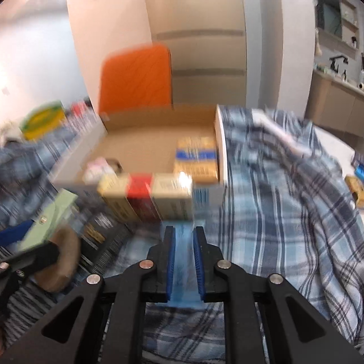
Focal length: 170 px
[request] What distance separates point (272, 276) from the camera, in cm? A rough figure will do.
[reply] Around 6 cm.
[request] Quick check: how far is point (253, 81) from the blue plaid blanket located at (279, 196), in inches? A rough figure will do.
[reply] 60 in or so.
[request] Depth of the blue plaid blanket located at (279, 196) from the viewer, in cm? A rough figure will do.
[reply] About 18 cm from the camera.
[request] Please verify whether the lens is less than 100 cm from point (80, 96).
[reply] Nope
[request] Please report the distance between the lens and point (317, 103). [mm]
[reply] About 870 mm.
